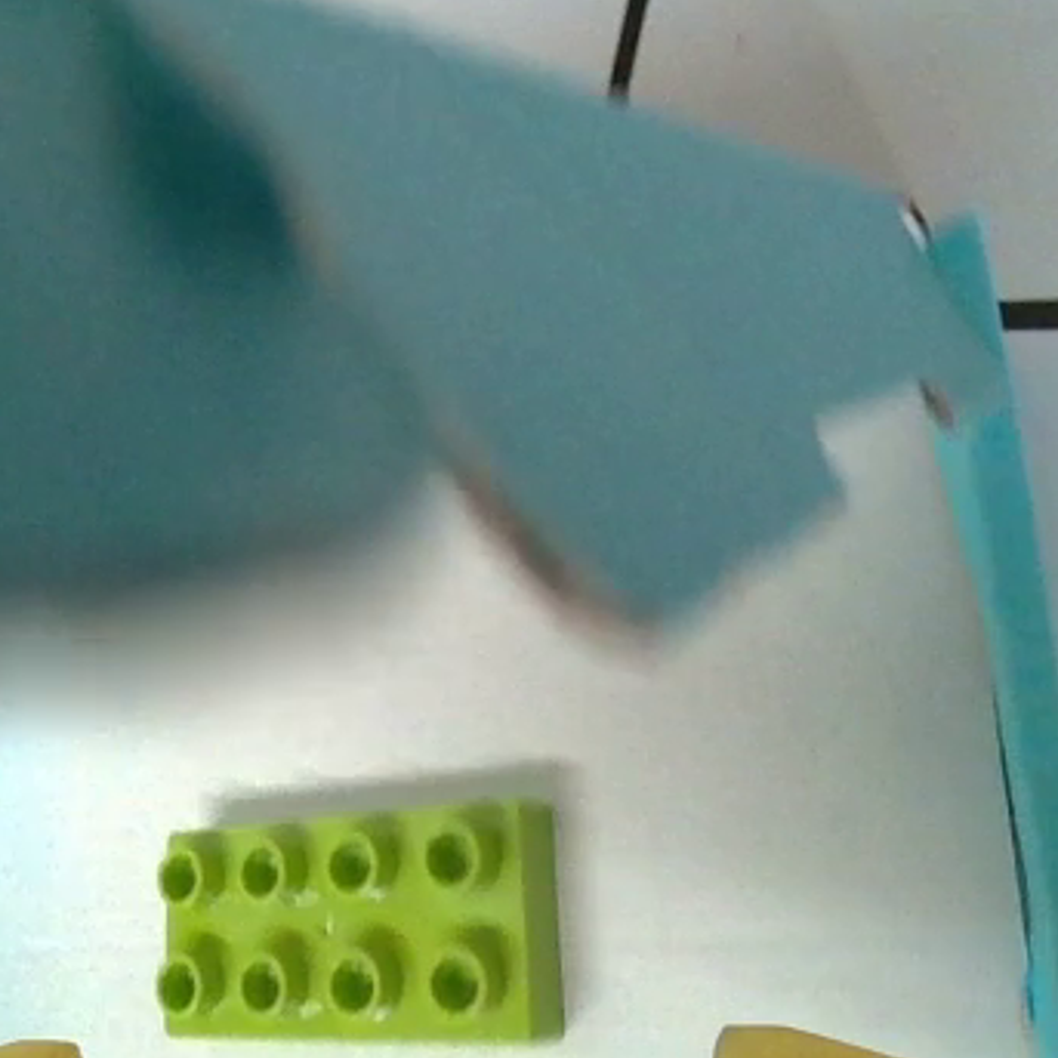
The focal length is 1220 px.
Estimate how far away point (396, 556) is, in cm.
19.5
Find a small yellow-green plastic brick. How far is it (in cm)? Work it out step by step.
Position in the image: (405, 923)
Edges: (359, 815), (359, 1037)
Apparent size = 1037 - 815 = 222 px
Actual size ~ 3.1 cm
Depth = focal length * actual size / apparent size = 1220 * 3.1 / 222 = 17.0 cm
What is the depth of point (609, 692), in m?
0.17
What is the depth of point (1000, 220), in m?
0.15
